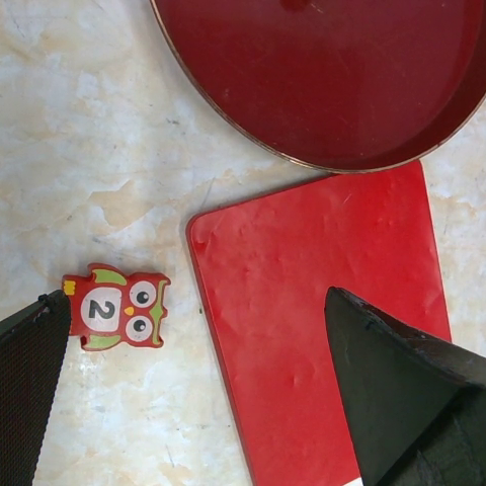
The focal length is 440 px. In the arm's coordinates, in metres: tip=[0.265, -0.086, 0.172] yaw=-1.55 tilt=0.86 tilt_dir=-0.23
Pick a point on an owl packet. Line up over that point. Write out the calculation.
Owl packet: at (116, 299)
Going straight down, the gripper lands at: (132, 260)
Gap right in the picture ≈ -0.011 m
Gap up in the picture ≈ -0.024 m
Picture right, in the arm's axes = (cos(yaw), sin(yaw)) = (cos(-1.55), sin(-1.55)) = (0.021, -1.000)
Picture up, in the arm's axes = (-sin(yaw), cos(yaw)) = (1.000, 0.021)
Move = gap right × picture right + gap up × picture up = -0.011 × (0.021, -1.000) + (-0.024) × (1.000, 0.021) = (-0.024, 0.010) m
Target = tip + move = (0.265, -0.086) + (-0.024, 0.010) = (0.241, -0.076) m
Distance to move = √((-0.024)² + 0.010²) = 0.026 m
Already lined up (within 0.02 m)? 0.026 ≥ 0.02, so no
